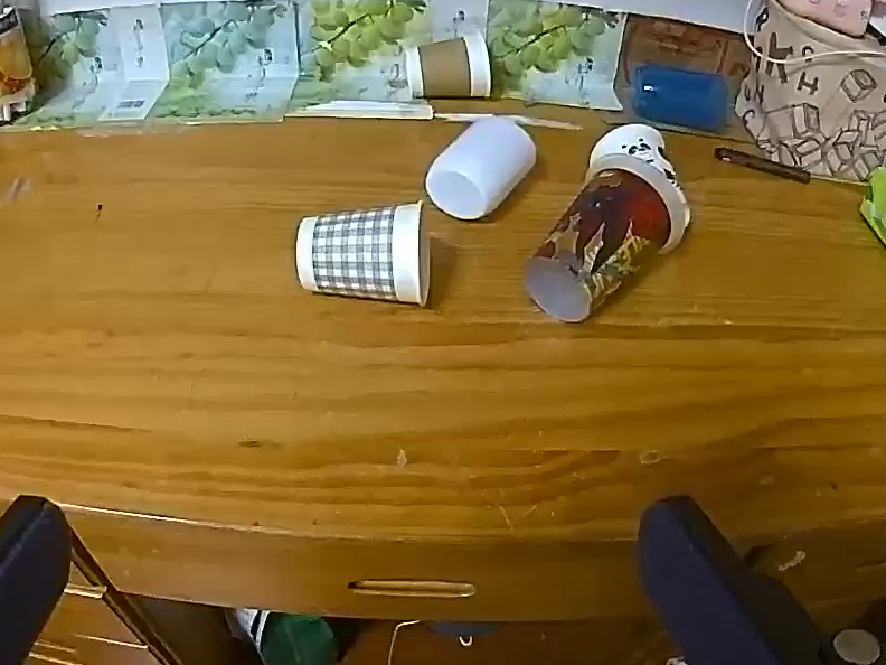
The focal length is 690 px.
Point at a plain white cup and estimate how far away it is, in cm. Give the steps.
Pixel: (482, 166)
Endpoints: (452, 141), (509, 195)
Size in pixels = √((509 - 452)² + (195 - 141)²) = 79 px
Actual size ≈ 6.3 cm
Depth = focal length · actual size / size in pixels = 690 · 6.3 / 79 = 55.0 cm
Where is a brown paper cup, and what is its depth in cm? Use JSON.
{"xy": [449, 65], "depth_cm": 66.5}
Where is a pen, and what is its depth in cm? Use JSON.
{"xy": [762, 164], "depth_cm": 60.9}
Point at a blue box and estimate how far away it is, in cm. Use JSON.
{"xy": [681, 96], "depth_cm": 63.7}
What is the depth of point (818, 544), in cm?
36.1
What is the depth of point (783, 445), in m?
0.382
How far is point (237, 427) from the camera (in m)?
0.412
